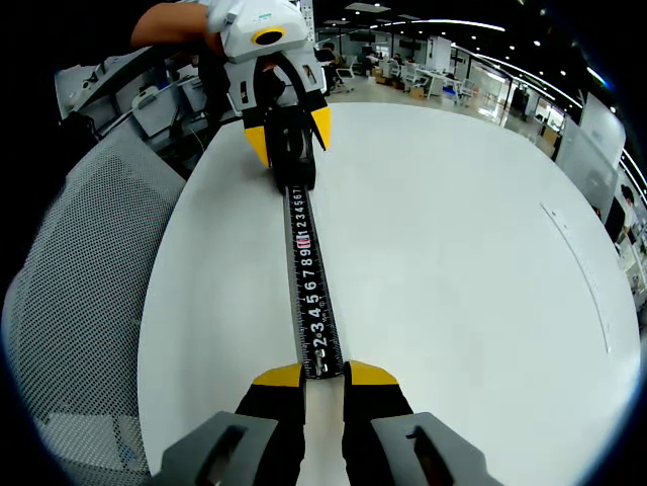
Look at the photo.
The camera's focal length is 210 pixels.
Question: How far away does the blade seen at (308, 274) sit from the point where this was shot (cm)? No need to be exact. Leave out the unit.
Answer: 15

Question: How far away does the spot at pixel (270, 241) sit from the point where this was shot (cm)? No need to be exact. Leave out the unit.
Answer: 18

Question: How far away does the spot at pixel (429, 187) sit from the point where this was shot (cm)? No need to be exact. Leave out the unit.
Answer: 21

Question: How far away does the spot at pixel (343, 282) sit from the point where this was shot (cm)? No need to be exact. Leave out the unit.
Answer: 16

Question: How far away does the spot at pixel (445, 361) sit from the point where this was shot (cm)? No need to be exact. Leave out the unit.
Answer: 12

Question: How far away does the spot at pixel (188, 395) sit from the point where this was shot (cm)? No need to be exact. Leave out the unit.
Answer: 11

